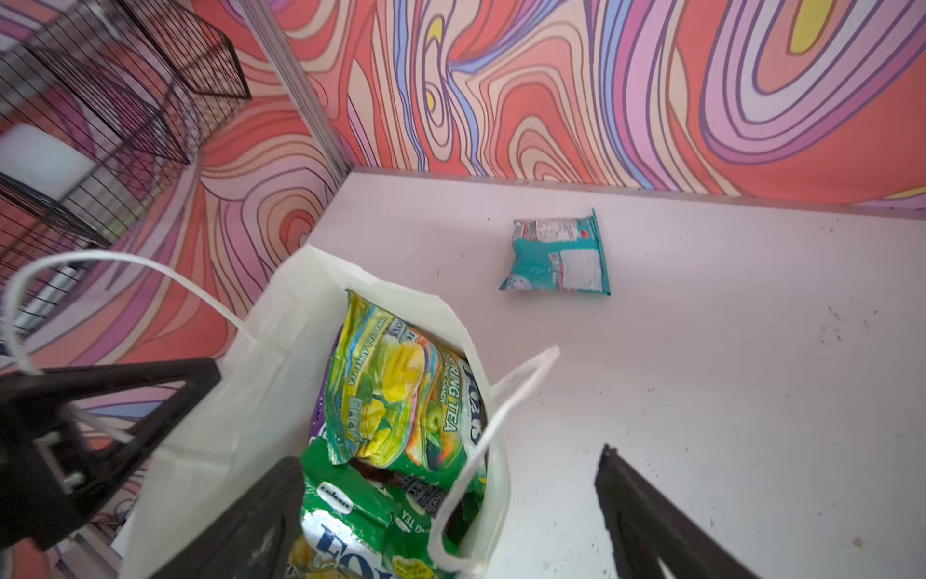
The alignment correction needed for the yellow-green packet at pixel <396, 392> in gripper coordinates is 4.0 cm to the left and 8.5 cm down.
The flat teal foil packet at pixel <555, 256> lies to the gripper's right.
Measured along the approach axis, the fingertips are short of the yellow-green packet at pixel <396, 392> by 12.3 cm.
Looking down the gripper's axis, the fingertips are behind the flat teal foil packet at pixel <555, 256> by 37.5 cm.
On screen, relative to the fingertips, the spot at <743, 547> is lower.
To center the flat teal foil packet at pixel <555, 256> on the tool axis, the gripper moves 15.2 cm to the right and 8.2 cm down.
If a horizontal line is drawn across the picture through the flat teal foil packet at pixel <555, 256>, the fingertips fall below it.
